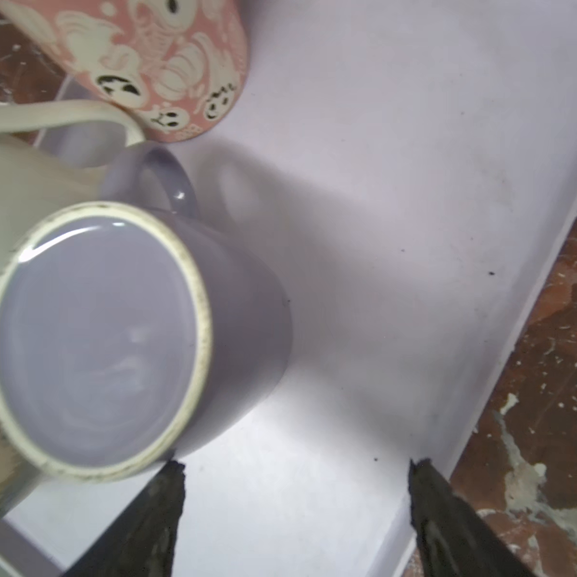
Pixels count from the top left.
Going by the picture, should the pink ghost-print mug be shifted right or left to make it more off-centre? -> left
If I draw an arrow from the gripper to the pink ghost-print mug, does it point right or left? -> left
